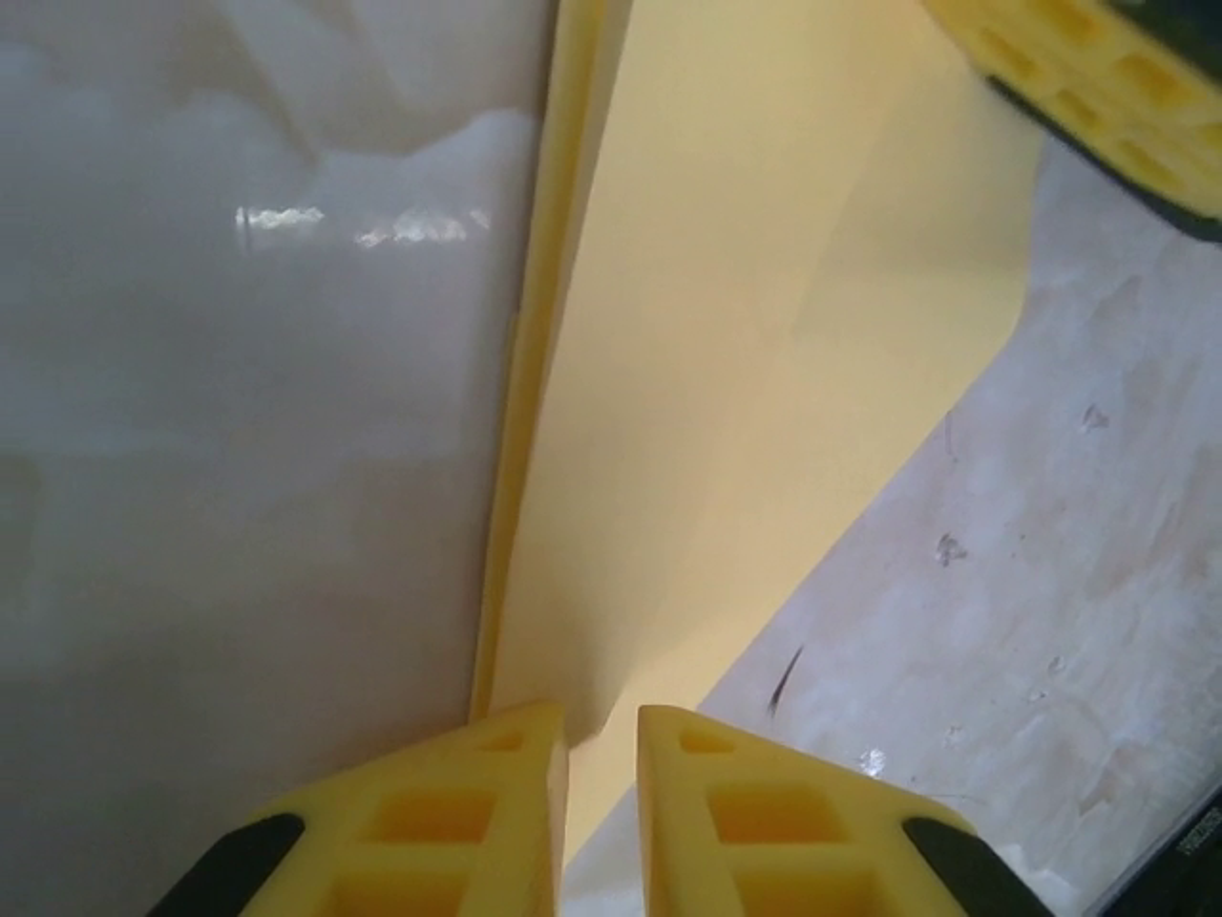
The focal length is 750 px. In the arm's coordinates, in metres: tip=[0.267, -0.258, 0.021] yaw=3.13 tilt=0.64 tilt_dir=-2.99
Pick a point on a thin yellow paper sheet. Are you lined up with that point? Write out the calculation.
Thin yellow paper sheet: pixel (787, 276)
Where the gripper would land if lowered vertically: (573, 709)
Offset right in the image: about 0.034 m
Offset up in the image: about 0.054 m
Image right, in the arm's axes = (cos(yaw), sin(yaw)) = (cos(3.13), sin(3.13)) = (-1.000, 0.012)
Image up, in the arm's axes = (-sin(yaw), cos(yaw)) = (-0.012, -1.000)
Move = offset right * image right + offset up * image up = 0.034 * (-1.000, 0.012) + 0.054 * (-0.012, -1.000) = (-0.035, -0.054) m
Goal = tip + move = (0.267, -0.258) + (-0.035, -0.054) = (0.232, -0.312) m
Length of the move = sqrt((-0.035)^2 + (-0.054)^2) = 0.064 m
Lined up (within 0.02 m)? 0.064 >= 0.02, so no
